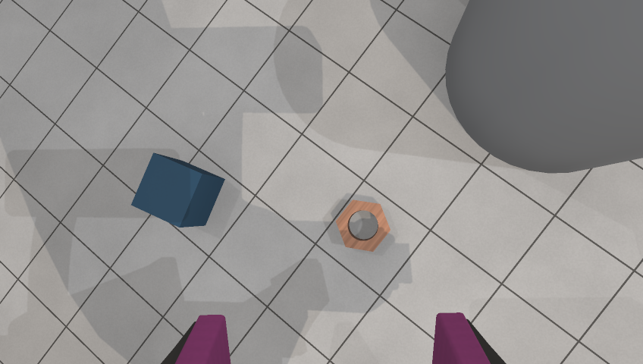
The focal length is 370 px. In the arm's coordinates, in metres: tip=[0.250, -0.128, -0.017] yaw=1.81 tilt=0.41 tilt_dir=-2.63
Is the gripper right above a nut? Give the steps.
Nut: at (359, 243)
Going straight down, the gripper lands at: (348, 290)
Gap right in the image ≈ 0.005 m
Gap up in the image ≈ 0.020 m
Image right, in the arm's axes = (cos(yaw), sin(yaw)) = (cos(1.81), sin(1.81)) = (-0.237, 0.972)
Image up, in the arm's axes = (-sin(yaw), cos(yaw)) = (-0.972, -0.237)
Move = gap right × image right + gap up × image up = 0.005 × (-0.237, 0.972) + 0.020 × (-0.972, -0.237) = (-0.021, 0.000) m
Goal = tip + move = (0.250, -0.128) + (-0.021, 0.000) = (0.229, -0.128) m
Distance to move = √((-0.021)² + 0.000²) = 0.021 m
Lined up (within 0.02 m)? 0.021 ≥ 0.02, so no
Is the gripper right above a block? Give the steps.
Block: at (177, 192)
Going straight down, the gripper lands at: (348, 290)
Gap right in the image ≈ -0.065 m
Gap up in the image ≈ 0.042 m
Image right, in the arm's axes = (cos(yaw), sin(yaw)) = (cos(1.81), sin(1.81)) = (-0.237, 0.972)
Image up, in the arm's axes = (-sin(yaw), cos(yaw)) = (-0.972, -0.237)
Move = gap right × image right + gap up × image up = -0.065 × (-0.237, 0.972) + 0.042 × (-0.972, -0.237) = (-0.025, -0.073) m
Goal = tip + move = (0.250, -0.128) + (-0.025, -0.073) = (0.225, -0.201) m
Distance to move = √((-0.025)² + (-0.073)²) = 0.077 m
Lined up (within 0.02 m)? 0.077 ≥ 0.02, so no
